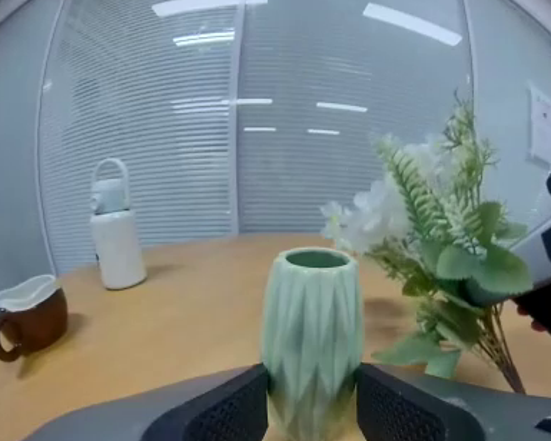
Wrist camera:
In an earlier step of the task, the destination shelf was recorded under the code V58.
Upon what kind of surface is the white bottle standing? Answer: The white bottle is standing on a light brown tabletop.
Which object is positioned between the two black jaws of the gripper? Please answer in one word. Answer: Vase
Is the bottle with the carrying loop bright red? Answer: No, the bottle is mainly white.
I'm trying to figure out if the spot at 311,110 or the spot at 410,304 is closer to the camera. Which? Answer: the spot at 410,304
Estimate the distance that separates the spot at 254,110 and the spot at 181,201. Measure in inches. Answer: roughly 17.6 inches
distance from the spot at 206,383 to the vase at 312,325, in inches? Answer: roughly 1.8 inches
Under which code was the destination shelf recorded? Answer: Code V58
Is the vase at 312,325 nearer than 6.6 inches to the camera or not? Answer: yes
